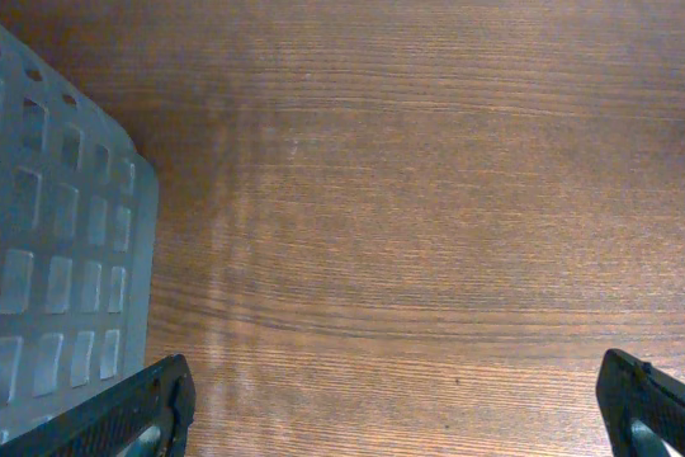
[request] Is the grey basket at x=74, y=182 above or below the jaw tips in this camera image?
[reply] The grey basket at x=74, y=182 appears above the jaw tips in the camera image.
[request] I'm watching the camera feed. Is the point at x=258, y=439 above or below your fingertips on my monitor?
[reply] The point at x=258, y=439 appears below the fingertips in the photo.
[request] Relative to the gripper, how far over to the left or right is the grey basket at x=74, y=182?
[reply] About 17.2 cm to the left, I think.
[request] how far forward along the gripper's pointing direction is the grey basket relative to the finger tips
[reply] I'd say 13.4 cm.
